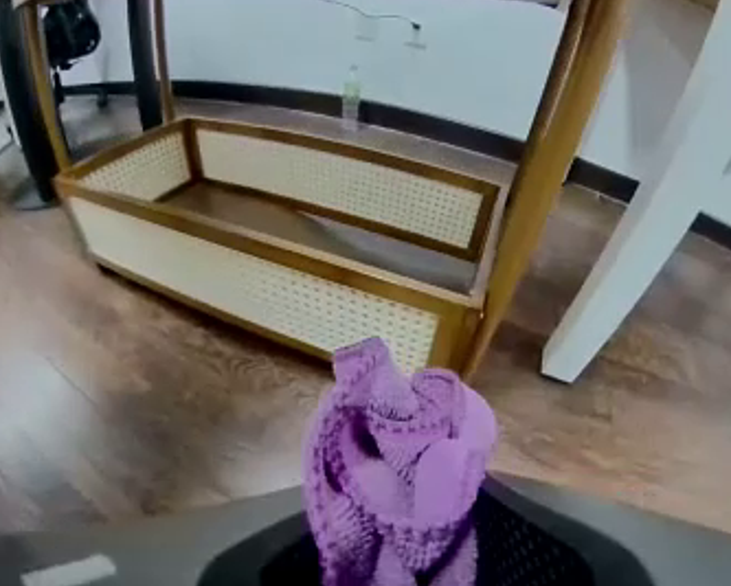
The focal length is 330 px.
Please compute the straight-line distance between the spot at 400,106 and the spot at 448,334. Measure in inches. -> 45.6 in.
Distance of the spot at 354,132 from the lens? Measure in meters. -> 1.197 m.
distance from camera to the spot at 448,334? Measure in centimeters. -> 28.4 cm.
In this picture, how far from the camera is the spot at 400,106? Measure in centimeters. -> 117.0 cm.
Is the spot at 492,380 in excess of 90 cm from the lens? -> No.
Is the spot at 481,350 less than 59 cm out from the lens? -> Yes.
